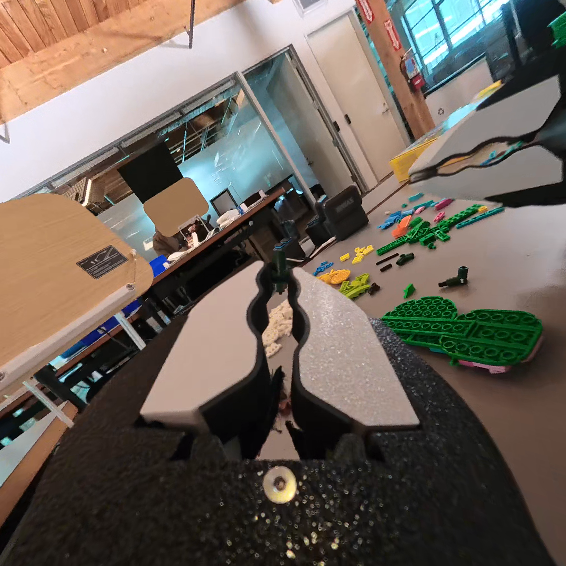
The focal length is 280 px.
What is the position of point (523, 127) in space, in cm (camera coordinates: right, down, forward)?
(15.6, -10.1, 18.9)

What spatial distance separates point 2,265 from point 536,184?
22.93 inches

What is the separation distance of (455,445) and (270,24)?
17.355ft

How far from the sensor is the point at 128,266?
48.3 centimetres

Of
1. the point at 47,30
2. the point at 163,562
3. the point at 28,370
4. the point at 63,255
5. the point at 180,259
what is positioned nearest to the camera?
the point at 163,562

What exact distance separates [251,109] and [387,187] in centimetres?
405.1

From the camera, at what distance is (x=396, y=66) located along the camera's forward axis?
3.195 m

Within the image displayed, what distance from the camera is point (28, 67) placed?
2.973m

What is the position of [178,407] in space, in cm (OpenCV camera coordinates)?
(-2.5, 2.9, 6.4)

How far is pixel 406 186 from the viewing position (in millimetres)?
671

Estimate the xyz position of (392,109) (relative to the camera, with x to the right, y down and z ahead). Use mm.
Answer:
(1815, -2891, 4801)

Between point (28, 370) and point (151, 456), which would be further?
point (28, 370)

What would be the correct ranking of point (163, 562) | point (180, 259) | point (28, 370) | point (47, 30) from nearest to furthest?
point (163, 562), point (28, 370), point (180, 259), point (47, 30)

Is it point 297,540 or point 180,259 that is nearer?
point 297,540

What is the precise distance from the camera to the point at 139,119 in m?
3.461

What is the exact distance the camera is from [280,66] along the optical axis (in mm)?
4316

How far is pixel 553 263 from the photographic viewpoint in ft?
0.715

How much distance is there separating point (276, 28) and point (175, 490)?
17.424ft

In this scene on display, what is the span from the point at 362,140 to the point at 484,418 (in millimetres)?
5231

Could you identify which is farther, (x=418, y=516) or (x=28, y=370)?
(x=28, y=370)

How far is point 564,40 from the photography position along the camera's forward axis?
44.0 cm

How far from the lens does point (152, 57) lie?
3.457m

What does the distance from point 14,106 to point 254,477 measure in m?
4.516
